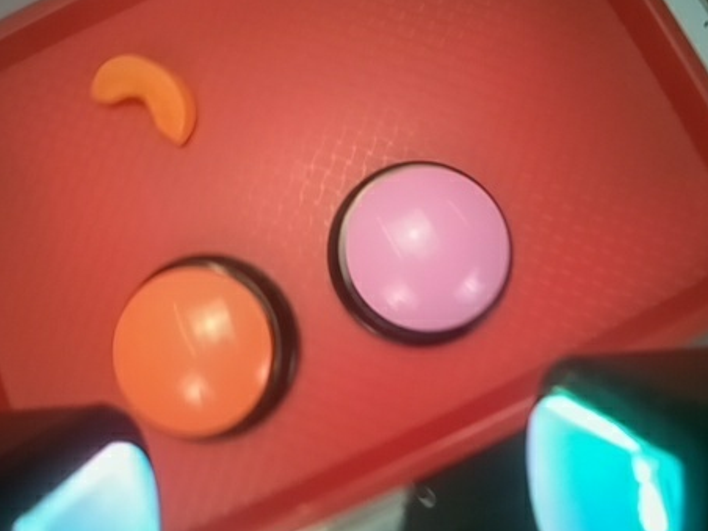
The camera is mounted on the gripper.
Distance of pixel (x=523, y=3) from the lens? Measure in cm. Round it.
~27cm

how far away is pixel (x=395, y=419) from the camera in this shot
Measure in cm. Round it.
~25cm

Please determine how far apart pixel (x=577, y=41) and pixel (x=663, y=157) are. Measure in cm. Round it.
~8cm

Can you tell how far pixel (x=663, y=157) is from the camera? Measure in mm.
~262mm

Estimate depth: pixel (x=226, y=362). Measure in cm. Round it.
~23cm

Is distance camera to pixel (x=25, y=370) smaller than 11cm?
nope

